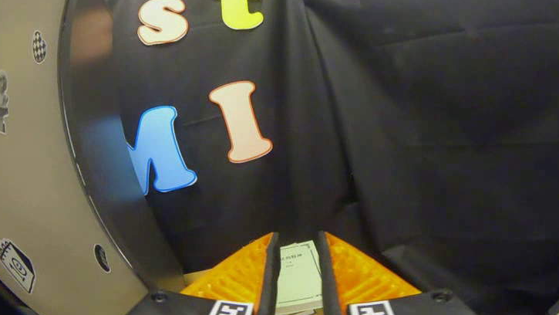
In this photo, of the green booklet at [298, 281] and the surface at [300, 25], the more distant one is the surface at [300, 25].
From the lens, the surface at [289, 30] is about 80.3 cm away.
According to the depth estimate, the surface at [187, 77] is 71.2 cm from the camera.
